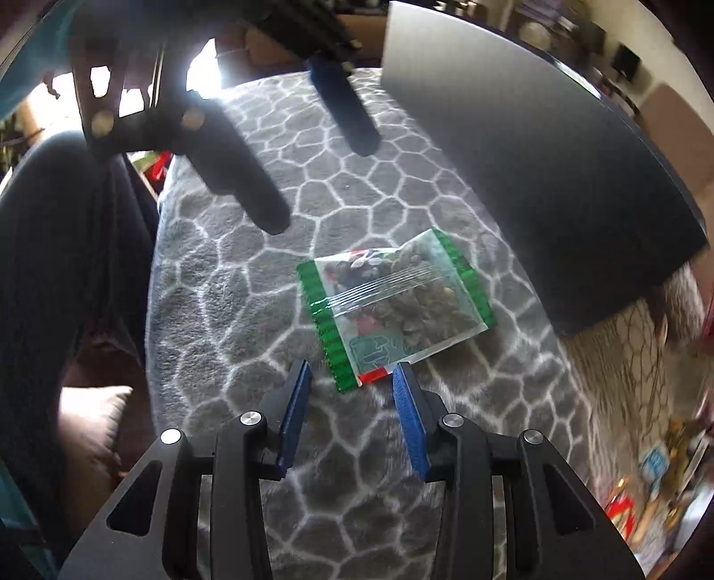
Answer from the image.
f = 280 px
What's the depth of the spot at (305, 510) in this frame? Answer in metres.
Estimated at 0.094 metres.
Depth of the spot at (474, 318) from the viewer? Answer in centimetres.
Depth: 13.4 centimetres.
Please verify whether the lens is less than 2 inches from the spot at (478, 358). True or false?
false
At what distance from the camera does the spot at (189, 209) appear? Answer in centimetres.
It's about 16.0 centimetres away.
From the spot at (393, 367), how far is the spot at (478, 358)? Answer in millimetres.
Estimated: 47 millimetres.
